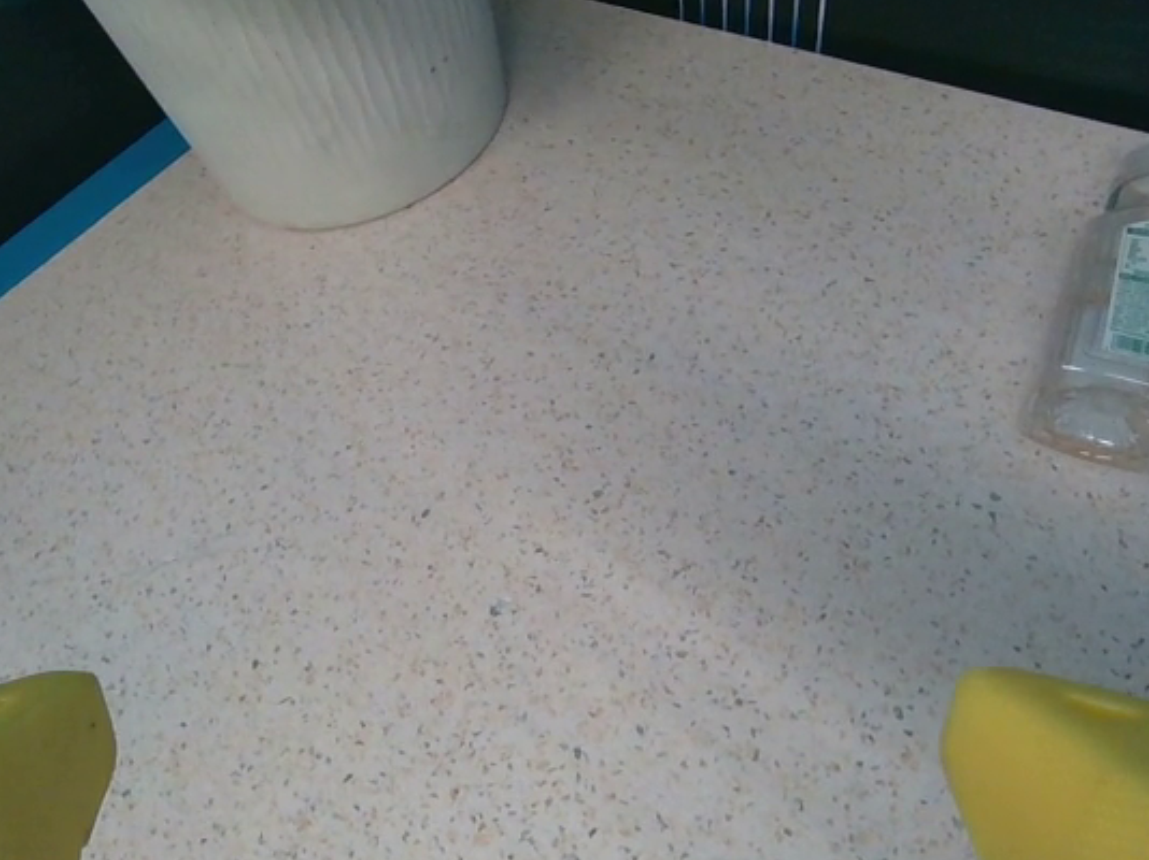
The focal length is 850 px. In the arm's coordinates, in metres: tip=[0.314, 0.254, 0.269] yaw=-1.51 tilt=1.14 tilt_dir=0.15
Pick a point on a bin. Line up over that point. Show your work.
Bin: pixel (304, 48)
Going straight down, the gripper lands: below the image
Offset right in the image ~ -0.138 m
Offset up in the image ~ 0.395 m
Image right, in the arm's axes = (cos(yaw), sin(yaw)) = (cos(-1.51), sin(-1.51)) = (0.061, -0.998)
Image up, in the arm's axes = (-sin(yaw), cos(yaw)) = (0.998, 0.061)
Move = offset right * image right + offset up * image up = -0.138 * (0.061, -0.998) + 0.395 * (0.998, 0.061) = (0.386, 0.162) m
Goal = tip + move = (0.314, 0.254) + (0.386, 0.162) = (0.700, 0.416) m
Distance to move = sqrt(0.386**2 + 0.162**2) = 0.419 m
Already lined up (within 0.02 m)? 0.419 >= 0.02, so no
